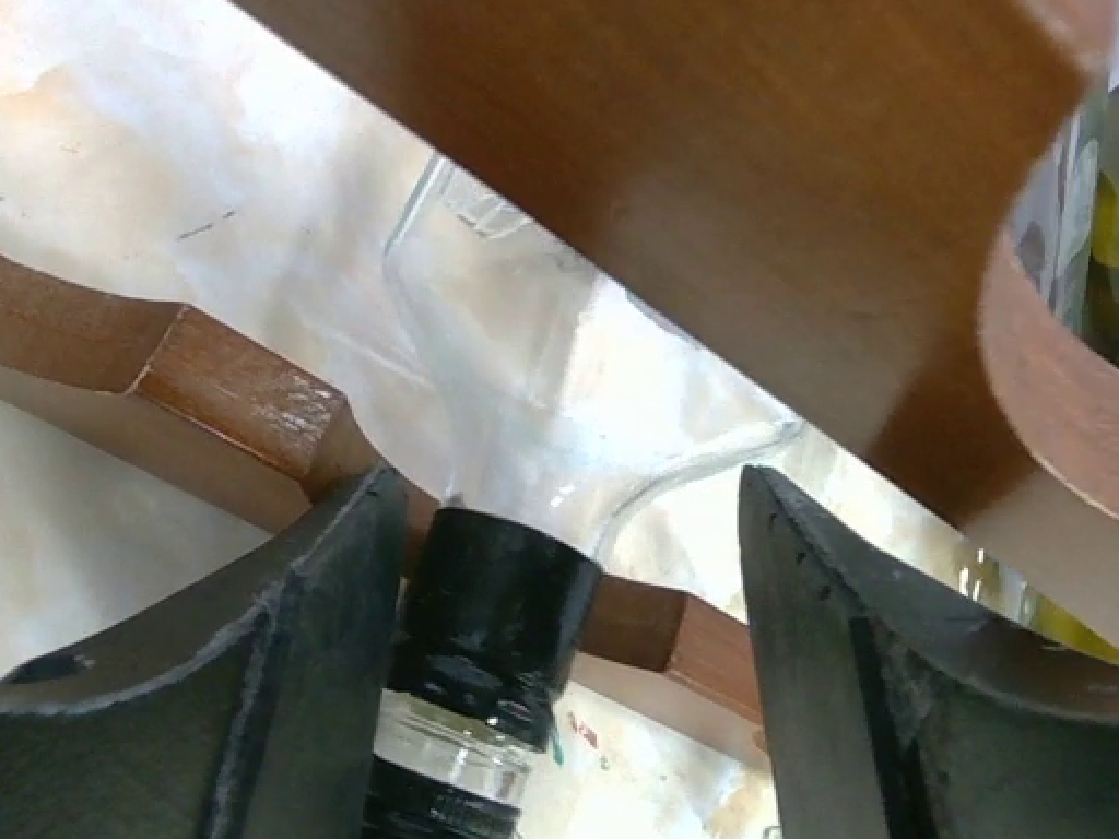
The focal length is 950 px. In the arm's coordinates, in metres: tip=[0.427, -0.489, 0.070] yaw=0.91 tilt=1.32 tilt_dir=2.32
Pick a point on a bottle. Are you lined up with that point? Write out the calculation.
Bottle: at (597, 411)
Where the gripper would land, going straight down: (440, 545)
Offset right in the image ≈ 0.037 m
Offset up in the image ≈ 0.035 m
Image right, in the arm's axes = (cos(yaw), sin(yaw)) = (cos(0.91), sin(0.91)) = (0.614, 0.790)
Image up, in the arm's axes = (-sin(yaw), cos(yaw)) = (-0.790, 0.614)
Move = offset right × image right + offset up × image up = 0.037 × (0.614, 0.790) + 0.035 × (-0.790, 0.614) = (-0.005, 0.051) m
New position = tip + move = (0.427, -0.489) + (-0.005, 0.051) = (0.422, -0.438) m
Length of the move = √((-0.005)² + 0.051²) = 0.051 m
Lined up (within 0.02 m)? 0.051 ≥ 0.02, so no
